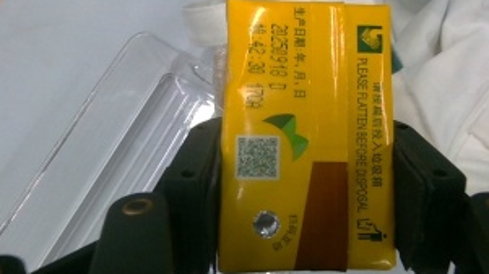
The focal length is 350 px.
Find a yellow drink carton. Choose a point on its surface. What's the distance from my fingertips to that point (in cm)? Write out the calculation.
Where the fingertips would meet: pixel (295, 146), depth ≈ 11.4 cm
Yellow drink carton: pixel (302, 130), depth ≈ 8.4 cm
Forward = object depth - fingertip depth = 8.4 - 11.4 = -3.0 cm
Right of the fingertips ≈ -0.1 cm
Down from the fingertips ≈ -0.6 cm
Total distance = sqrt(forward^2 + right^2 + down^2) = sqrt((-3.0)^2 + (-0.1)^2 + (-0.6)^2) = 3.1 cm
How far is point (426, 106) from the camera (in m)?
0.233
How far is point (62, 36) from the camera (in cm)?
29.7
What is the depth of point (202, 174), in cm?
7.4
